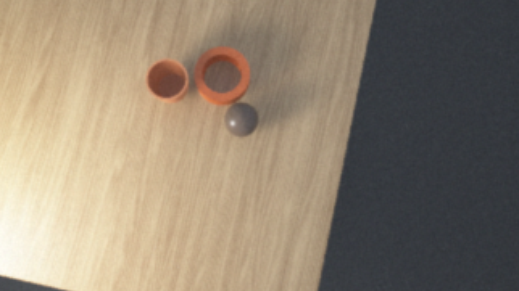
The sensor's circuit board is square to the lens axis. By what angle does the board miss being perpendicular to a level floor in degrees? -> Approximately 85°
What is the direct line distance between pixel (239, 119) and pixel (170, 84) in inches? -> Approximately 7 inches
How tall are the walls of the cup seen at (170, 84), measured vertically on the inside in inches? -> Approximately 3 inches
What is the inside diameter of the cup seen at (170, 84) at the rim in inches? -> Approximately 3 inches
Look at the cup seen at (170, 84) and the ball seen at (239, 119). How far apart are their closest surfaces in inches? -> Approximately 3 inches
